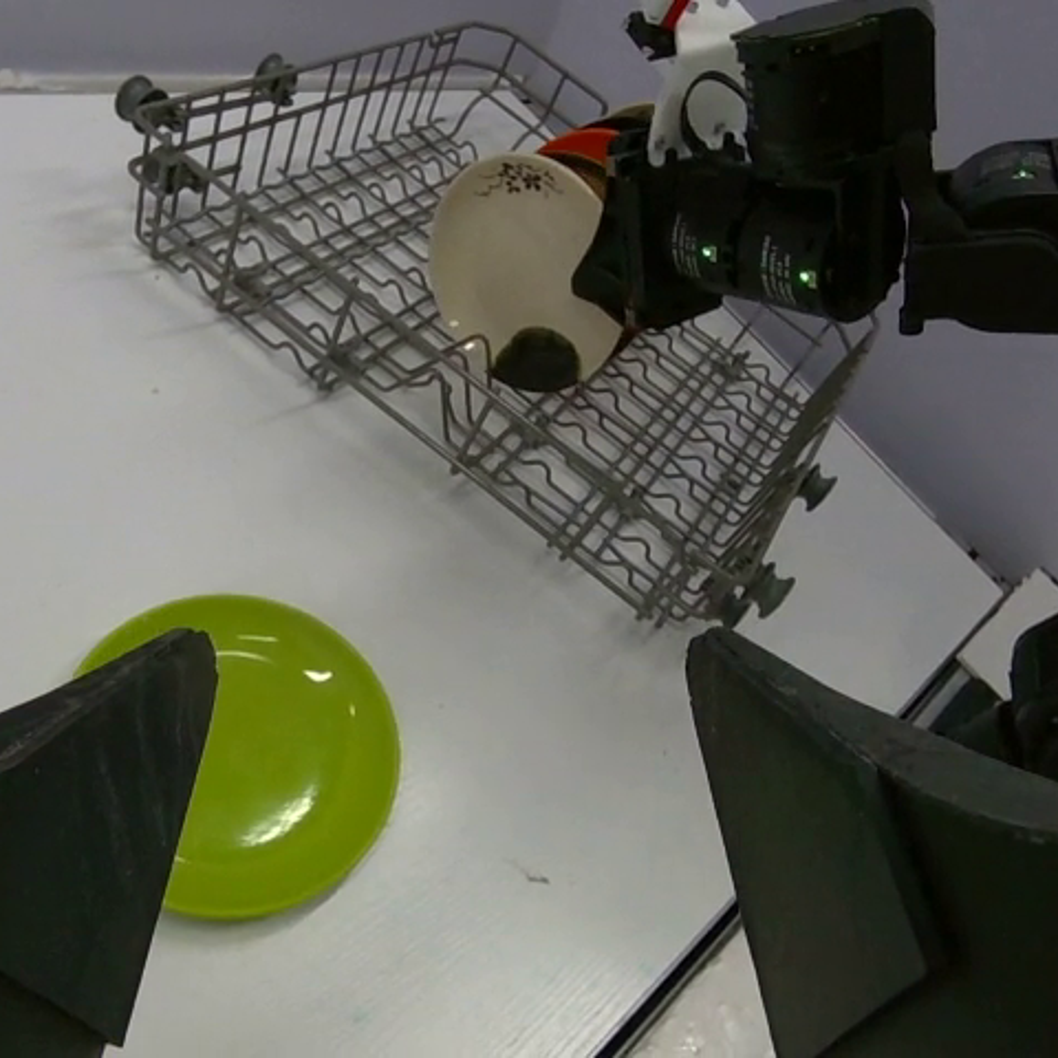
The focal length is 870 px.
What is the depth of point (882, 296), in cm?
37.3
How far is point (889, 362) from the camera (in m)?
0.790
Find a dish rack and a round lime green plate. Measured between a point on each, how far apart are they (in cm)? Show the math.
Dish rack: at (294, 181), depth ≈ 65.5 cm
Round lime green plate: at (298, 770), depth ≈ 39.6 cm
Gap across the image ≈ 38.4 cm
Depth gap = 65.5 - 39.6 = 25.9 cm
Total distance = √(gap across the image² + depth gap²) = √(38.4² + 25.9²) = 46.3 cm
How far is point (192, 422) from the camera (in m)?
0.490
